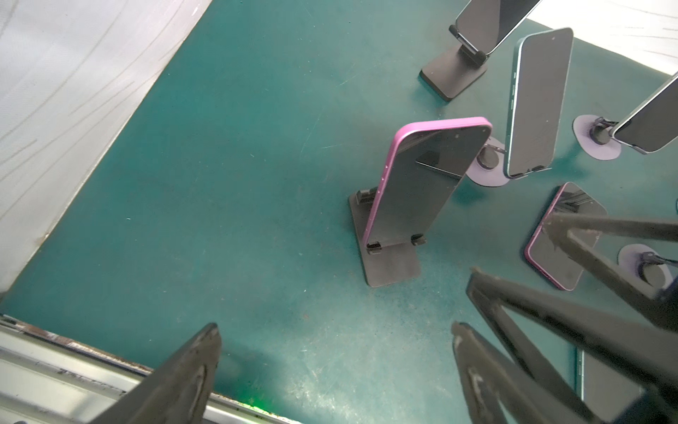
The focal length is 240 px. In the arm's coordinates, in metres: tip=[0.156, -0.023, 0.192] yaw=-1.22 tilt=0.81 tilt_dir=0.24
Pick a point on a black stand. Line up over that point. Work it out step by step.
Black stand: pixel (392, 262)
Spot straight below the gripper: (314, 309)
Error right in the image ≈ 0.095 m
Error up in the image ≈ 0.049 m
Image right, in the arm's axes = (cos(yaw), sin(yaw)) = (cos(-1.22), sin(-1.22)) = (0.344, -0.939)
Image up, in the arm's axes = (-sin(yaw), cos(yaw)) = (0.939, 0.344)
Move = error right · image right + error up · image up = 0.095 · (0.344, -0.939) + 0.049 · (0.939, 0.344) = (0.079, -0.072) m
Goal = tip + move = (0.156, -0.023) + (0.079, -0.072) = (0.235, -0.095) m
Length of the move = √(0.079² + (-0.072)²) = 0.107 m
Lined up before the move (within 0.02 m)? 0.107 ≥ 0.02, so no
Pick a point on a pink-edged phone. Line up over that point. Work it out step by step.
Pink-edged phone: pixel (434, 149)
Spot straight below the gripper: (314, 309)
Error right in the image ≈ 0.072 m
Error up in the image ≈ 0.101 m
Image right, in the arm's axes = (cos(yaw), sin(yaw)) = (cos(-1.22), sin(-1.22)) = (0.344, -0.939)
Image up, in the arm's axes = (-sin(yaw), cos(yaw)) = (0.939, 0.344)
Move = error right · image right + error up · image up = 0.072 · (0.344, -0.939) + 0.101 · (0.939, 0.344) = (0.120, -0.033) m
Goal = tip + move = (0.156, -0.023) + (0.120, -0.033) = (0.276, -0.056) m
Length of the move = √(0.120² + (-0.033)²) = 0.124 m
Lined up before the move (within 0.02 m)? 0.124 ≥ 0.02, so no
